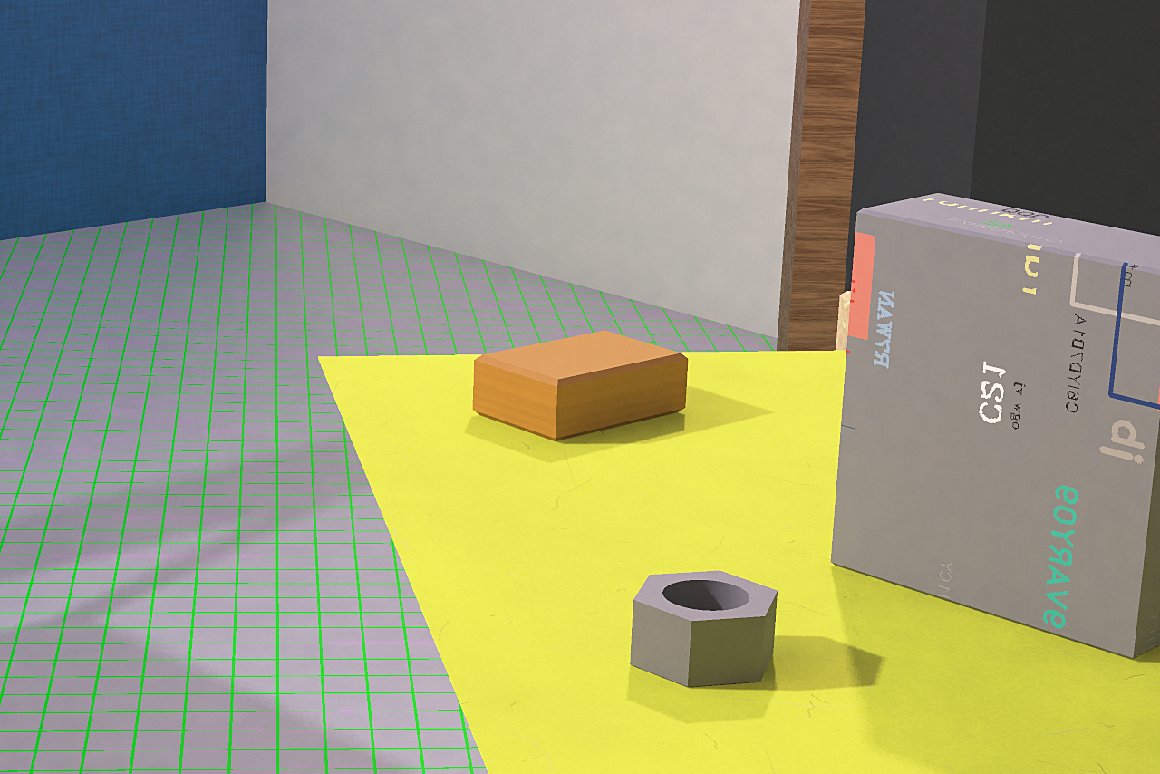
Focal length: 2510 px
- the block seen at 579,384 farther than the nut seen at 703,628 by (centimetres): 15.2
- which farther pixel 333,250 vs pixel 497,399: pixel 333,250
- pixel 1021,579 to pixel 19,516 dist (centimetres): 256.0
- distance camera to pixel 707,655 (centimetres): 47.5
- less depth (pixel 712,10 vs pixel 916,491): pixel 916,491
